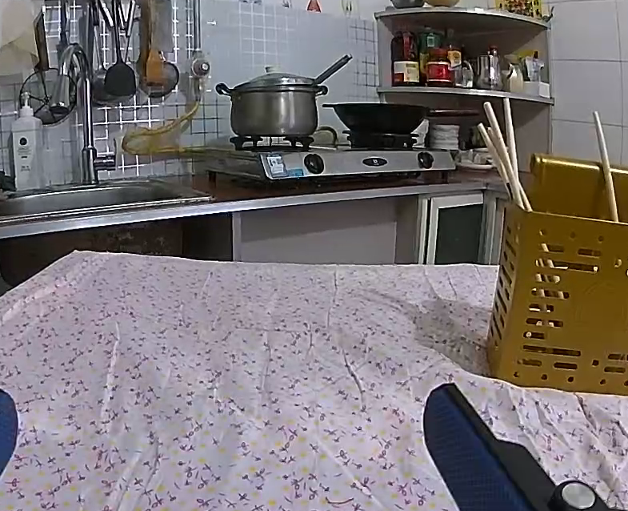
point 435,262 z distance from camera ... 150.3 cm
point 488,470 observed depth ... 8.4 cm
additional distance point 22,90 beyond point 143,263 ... 61.1 cm
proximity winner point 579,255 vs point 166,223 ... Point 579,255
